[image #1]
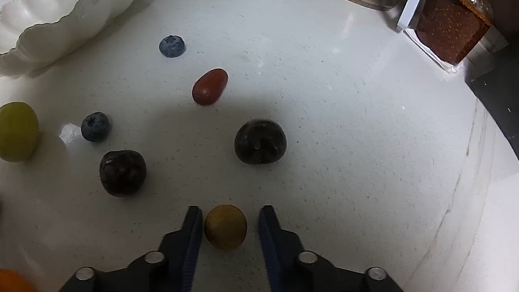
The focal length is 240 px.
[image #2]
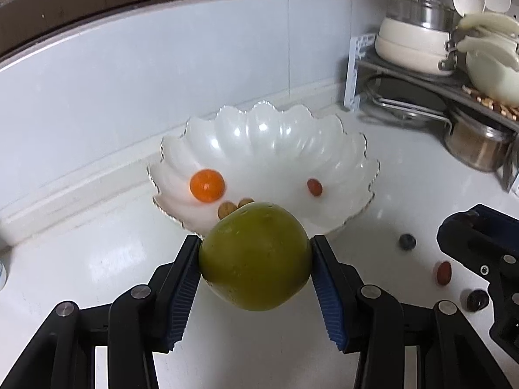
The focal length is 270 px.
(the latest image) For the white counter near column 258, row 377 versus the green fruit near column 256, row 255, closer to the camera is the green fruit.
